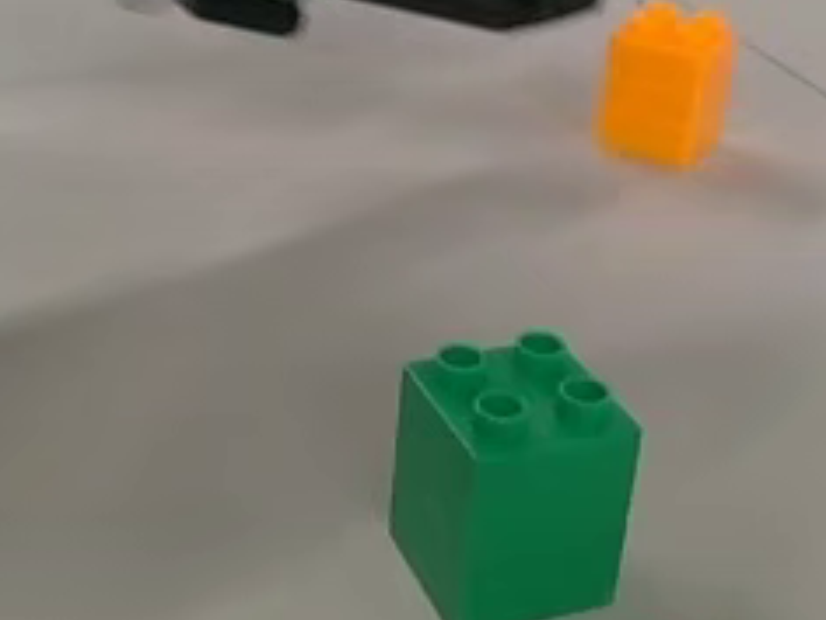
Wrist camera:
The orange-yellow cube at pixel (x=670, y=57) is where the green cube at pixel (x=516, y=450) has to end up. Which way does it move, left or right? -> Right
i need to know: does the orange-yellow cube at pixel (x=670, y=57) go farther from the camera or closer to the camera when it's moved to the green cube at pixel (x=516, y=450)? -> Closer
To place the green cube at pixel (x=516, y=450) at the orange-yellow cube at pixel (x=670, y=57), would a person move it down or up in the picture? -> Up
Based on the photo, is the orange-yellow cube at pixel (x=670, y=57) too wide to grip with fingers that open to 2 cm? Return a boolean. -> True
